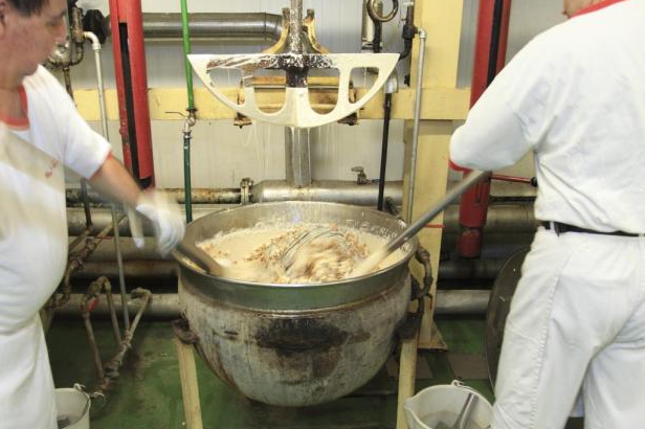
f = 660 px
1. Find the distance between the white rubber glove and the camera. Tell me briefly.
Around 168 centimeters.
